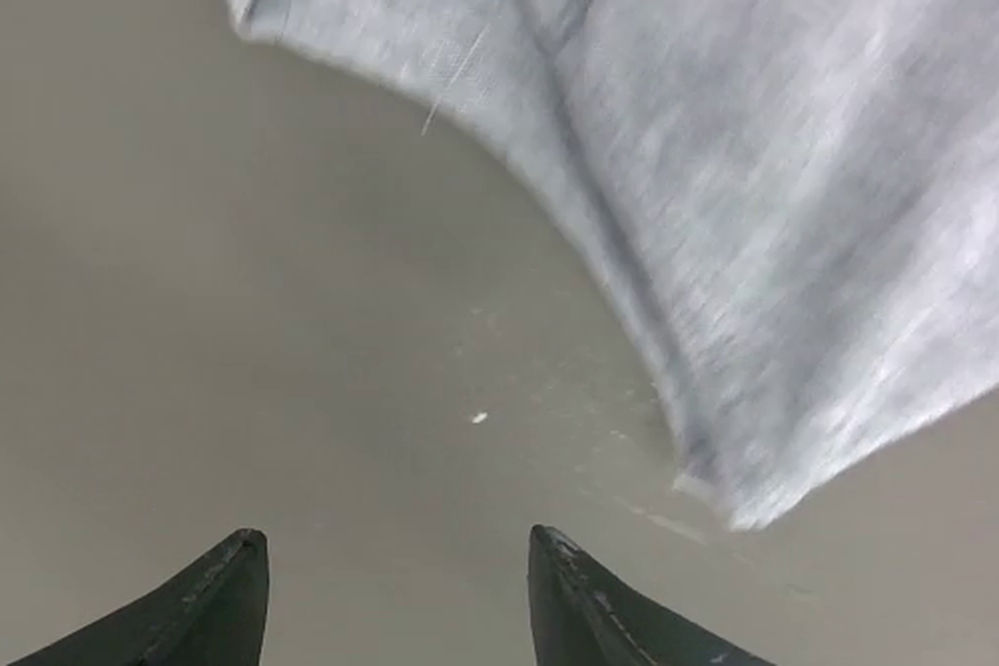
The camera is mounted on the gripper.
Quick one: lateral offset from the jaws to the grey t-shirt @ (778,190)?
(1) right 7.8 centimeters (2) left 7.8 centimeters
1
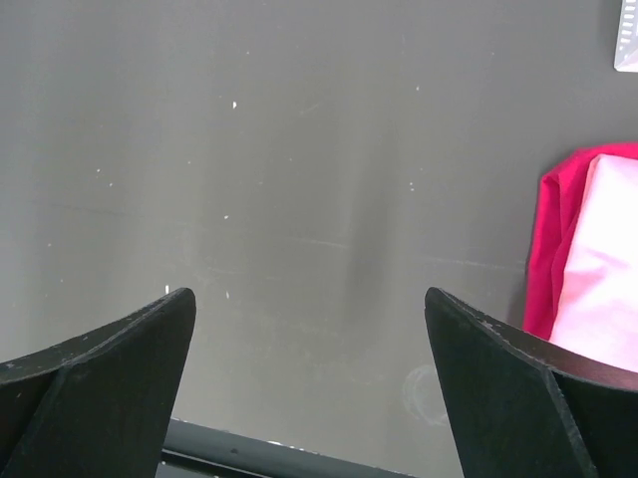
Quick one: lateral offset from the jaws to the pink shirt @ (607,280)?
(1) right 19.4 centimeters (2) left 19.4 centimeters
1
